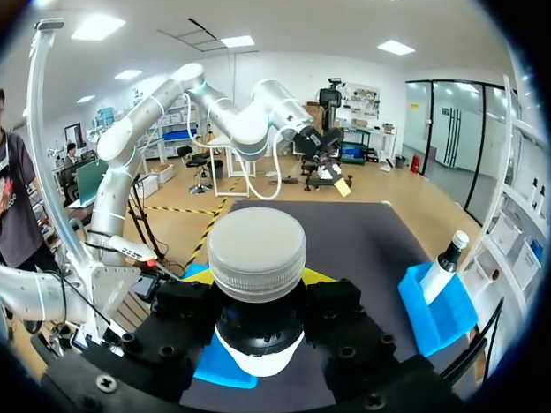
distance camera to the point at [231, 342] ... 8.5 centimetres.
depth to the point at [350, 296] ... 7.6 centimetres.
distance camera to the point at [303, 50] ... 310.4 centimetres.
